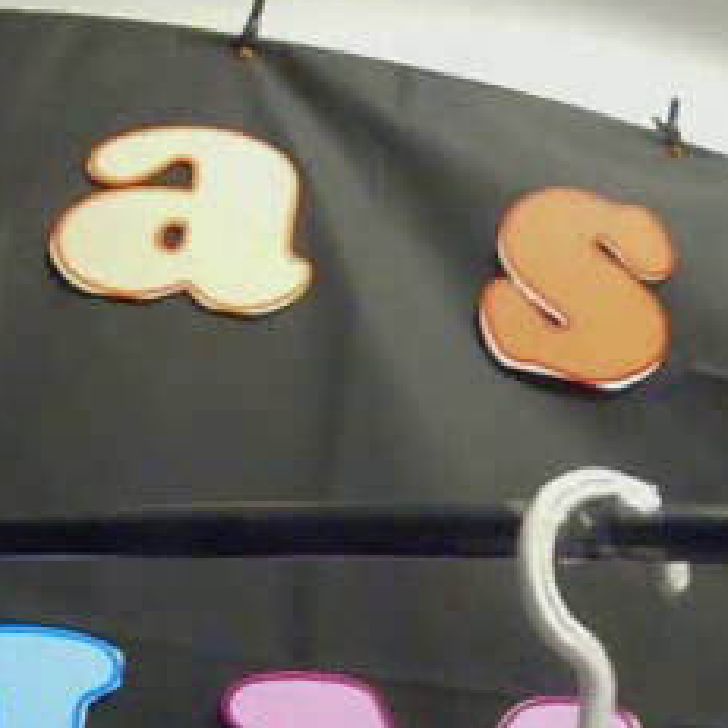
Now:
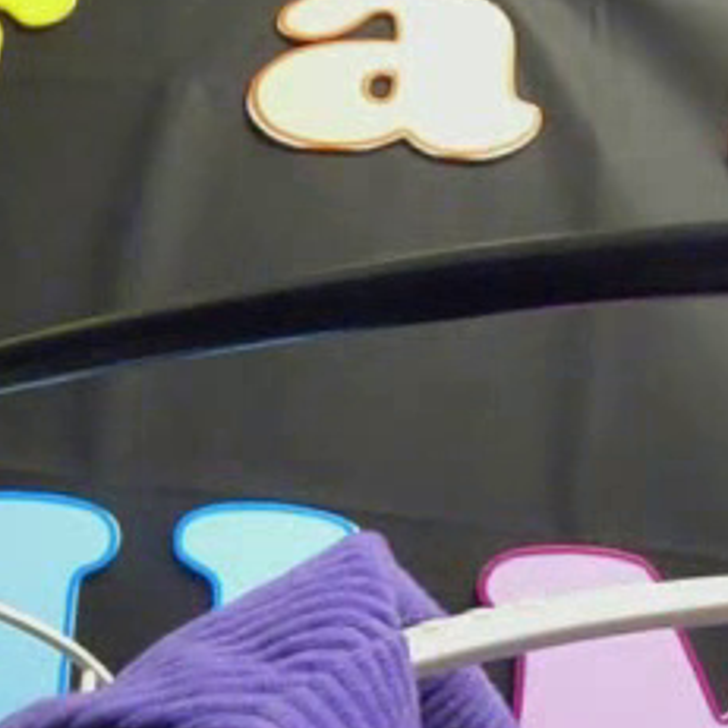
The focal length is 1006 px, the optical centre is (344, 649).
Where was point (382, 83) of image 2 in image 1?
[174, 233]
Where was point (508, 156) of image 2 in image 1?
[277, 310]
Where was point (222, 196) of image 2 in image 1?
[18, 331]
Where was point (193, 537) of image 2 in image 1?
out of view
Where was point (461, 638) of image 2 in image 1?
out of view
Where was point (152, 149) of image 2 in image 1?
out of view
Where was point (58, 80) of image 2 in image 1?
out of view
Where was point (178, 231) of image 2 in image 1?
out of view
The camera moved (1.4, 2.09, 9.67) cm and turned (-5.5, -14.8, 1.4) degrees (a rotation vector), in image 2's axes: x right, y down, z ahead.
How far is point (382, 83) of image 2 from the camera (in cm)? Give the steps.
Match in image 1: (174, 233)
Lens distortion: too large to triangulate
Depth by eye: about 71.5 cm
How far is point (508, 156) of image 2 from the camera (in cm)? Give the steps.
Match in image 1: (277, 310)
Lens distortion: too large to triangulate
Depth by eye: about 70.2 cm
